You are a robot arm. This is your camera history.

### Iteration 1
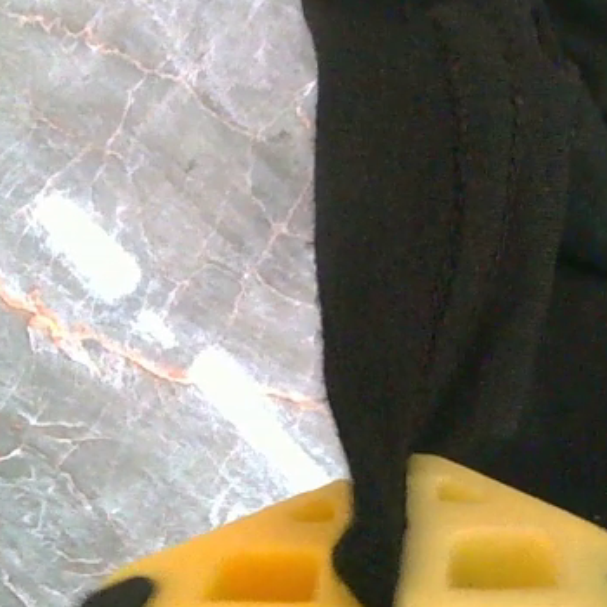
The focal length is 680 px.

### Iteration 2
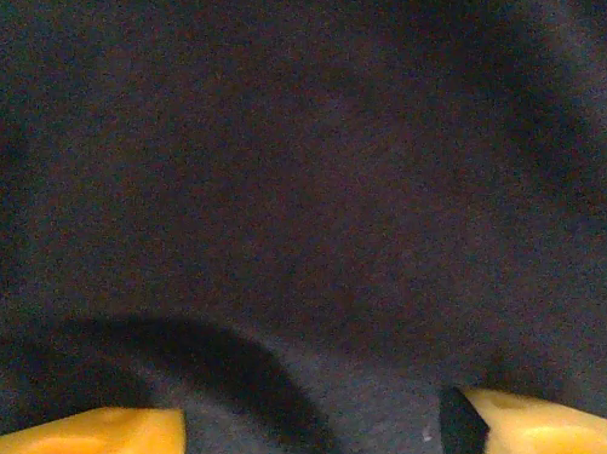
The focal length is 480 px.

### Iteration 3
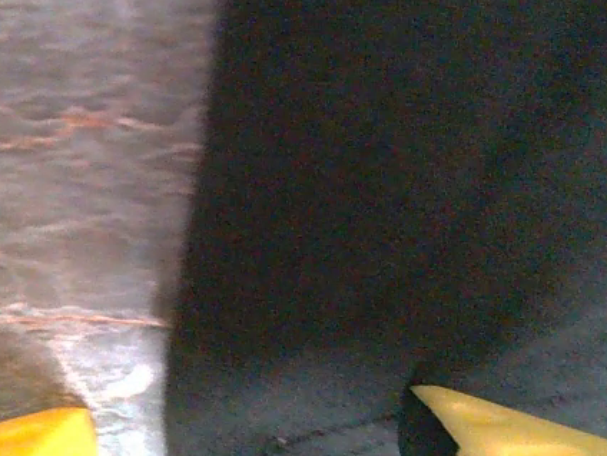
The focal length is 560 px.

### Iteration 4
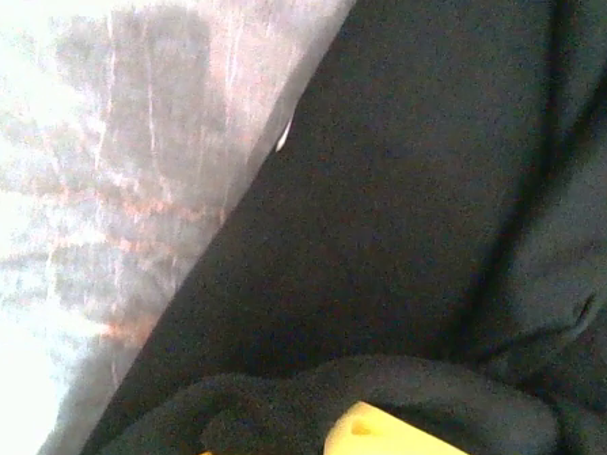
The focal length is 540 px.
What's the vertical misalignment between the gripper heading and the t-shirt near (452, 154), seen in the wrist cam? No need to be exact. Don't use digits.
Up: three centimetres
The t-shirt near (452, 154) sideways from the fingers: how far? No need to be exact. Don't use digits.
Right: four centimetres
